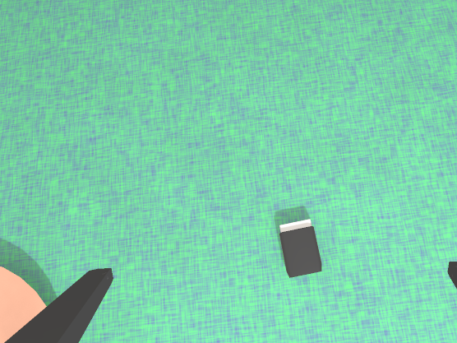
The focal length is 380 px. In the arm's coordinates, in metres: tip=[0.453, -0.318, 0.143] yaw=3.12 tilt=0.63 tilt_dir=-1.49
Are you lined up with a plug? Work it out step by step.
Plug: pixel (300, 248)
Where the gripper would land if lowered straight down: (299, 262)
Error right in the picture ≈ 0.002 m
Error up in the picture ≈ 0.012 m
Picture right, in the arm's axes = (cos(yaw), sin(yaw)) = (cos(3.12), sin(3.12)) = (-1.000, 0.022)
Picture up, in the arm's axes = (-sin(yaw), cos(yaw)) = (-0.022, -1.000)
Move = error right × picture right + error up × picture up = 0.002 × (-1.000, 0.022) + 0.012 × (-0.022, -1.000) = (-0.002, -0.012) m
Goal = tip + move = (0.453, -0.318) + (-0.002, -0.012) = (0.451, -0.330) m
Distance to move = √((-0.002)² + (-0.012)²) = 0.012 m
Lined up (within 0.02 m)? 0.012 < 0.02, so yes
